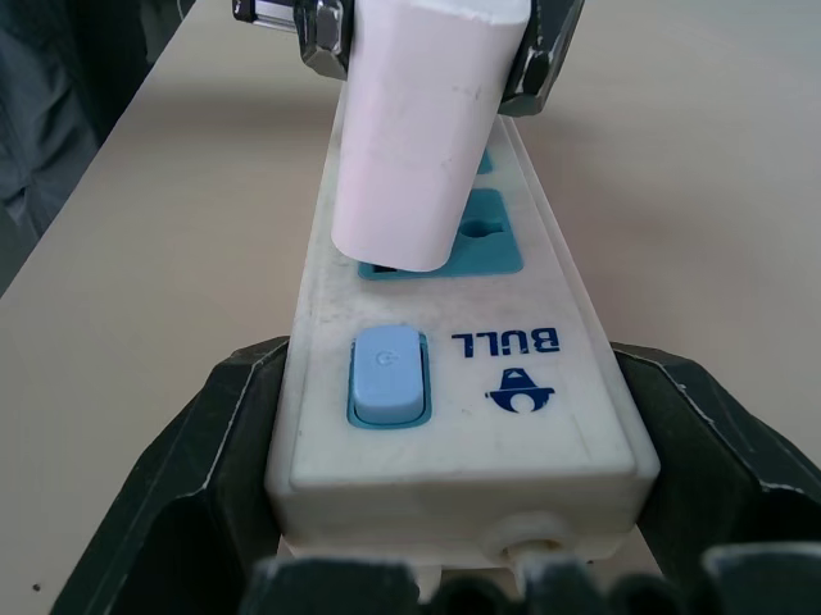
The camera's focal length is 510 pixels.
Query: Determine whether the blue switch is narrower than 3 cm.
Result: Yes.
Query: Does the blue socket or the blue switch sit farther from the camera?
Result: The blue socket.
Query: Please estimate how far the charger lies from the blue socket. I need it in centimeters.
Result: 3.3 cm.
